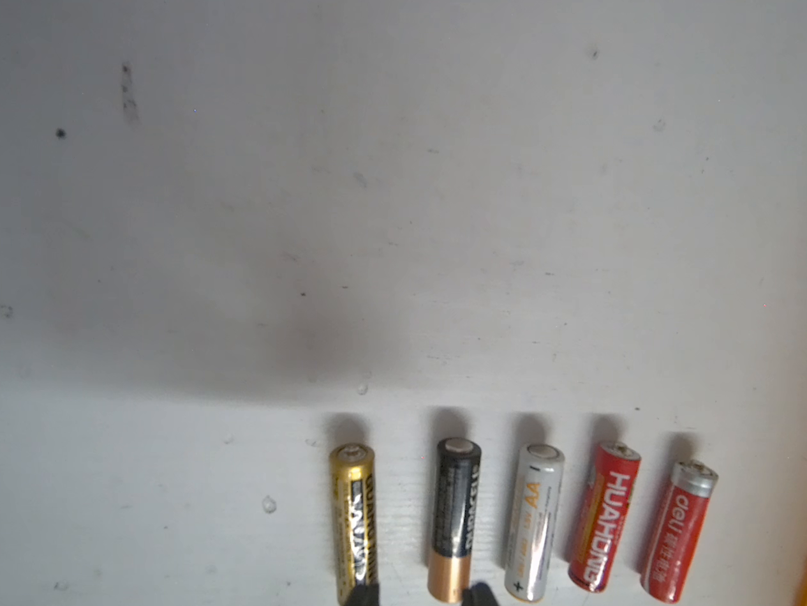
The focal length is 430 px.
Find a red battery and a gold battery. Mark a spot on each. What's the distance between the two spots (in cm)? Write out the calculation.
Red battery: at (614, 467), depth ≈ 13.8 cm
Gold battery: at (350, 456), depth ≈ 12.4 cm
Difference across the image ≈ 8.3 cm
Depth difference = 13.8 − 12.4 = 1.4 cm
Total distance = √(difference across the image² + depth difference²) = √(8.3² + 1.4²) = 8.4 cm
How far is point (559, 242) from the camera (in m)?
0.130
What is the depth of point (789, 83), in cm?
13.1
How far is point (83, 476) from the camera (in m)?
0.120
